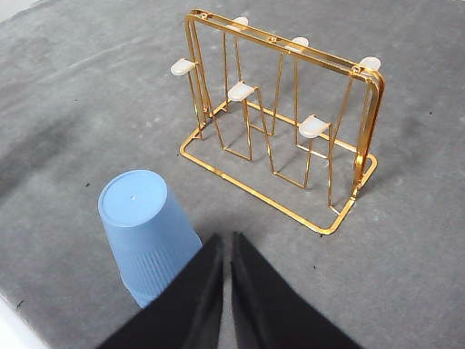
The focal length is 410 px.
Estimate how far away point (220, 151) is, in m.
0.544
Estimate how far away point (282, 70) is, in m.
0.636
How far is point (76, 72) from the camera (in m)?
0.693
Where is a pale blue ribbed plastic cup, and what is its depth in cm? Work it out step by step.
Location: (154, 241)
Edge pixels: (113, 252), (181, 210)
Apparent span = √((181 − 113)² + (252 − 210)²) = 80 px
Physical span ≈ 6.5 cm
Distance = focal length × physical span / apparent span = 410 × 6.5 / 80 = 33.3 cm
